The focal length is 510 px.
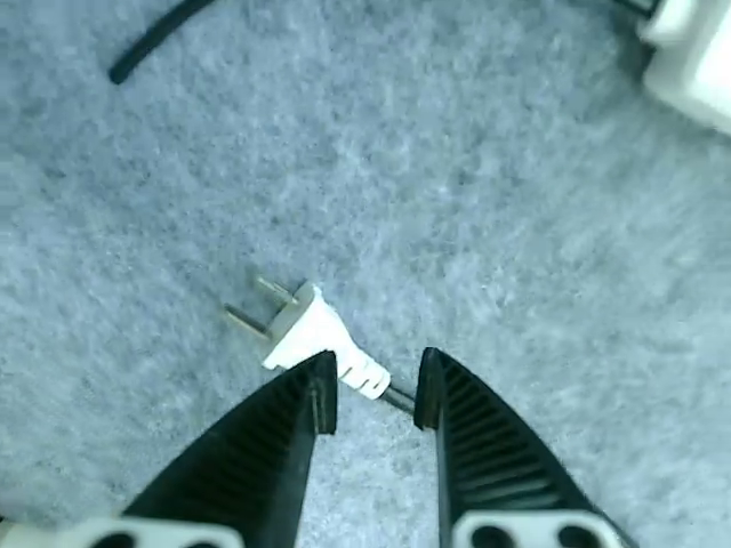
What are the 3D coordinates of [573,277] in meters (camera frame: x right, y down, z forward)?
(0.054, 0.001, 0.142)

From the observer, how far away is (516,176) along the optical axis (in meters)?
0.130

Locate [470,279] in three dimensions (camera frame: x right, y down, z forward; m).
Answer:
(0.025, 0.001, 0.143)

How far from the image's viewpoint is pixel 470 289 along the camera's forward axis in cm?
14.4

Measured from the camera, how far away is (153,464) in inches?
6.75

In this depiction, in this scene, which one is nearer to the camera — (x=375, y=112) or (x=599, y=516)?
(x=599, y=516)

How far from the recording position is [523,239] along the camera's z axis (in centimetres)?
13.8

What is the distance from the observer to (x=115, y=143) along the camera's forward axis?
0.129 meters

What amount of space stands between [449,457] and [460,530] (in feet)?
0.052

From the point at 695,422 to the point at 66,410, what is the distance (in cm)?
19.8

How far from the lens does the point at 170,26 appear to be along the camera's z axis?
0.381ft

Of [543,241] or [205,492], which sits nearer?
[205,492]

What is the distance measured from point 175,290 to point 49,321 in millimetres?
40

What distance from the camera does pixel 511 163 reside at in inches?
5.09

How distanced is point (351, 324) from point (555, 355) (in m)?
0.061

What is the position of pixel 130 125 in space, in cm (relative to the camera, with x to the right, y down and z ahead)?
(-6.1, -3.7, 12.8)

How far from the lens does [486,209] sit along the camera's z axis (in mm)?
134

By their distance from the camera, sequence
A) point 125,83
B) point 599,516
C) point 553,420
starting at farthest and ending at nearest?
point 553,420
point 125,83
point 599,516

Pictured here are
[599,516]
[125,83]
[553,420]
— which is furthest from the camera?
[553,420]

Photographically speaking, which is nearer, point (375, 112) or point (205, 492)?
point (205, 492)

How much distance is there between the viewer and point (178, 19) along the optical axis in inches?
4.54

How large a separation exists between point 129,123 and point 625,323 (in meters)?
0.143
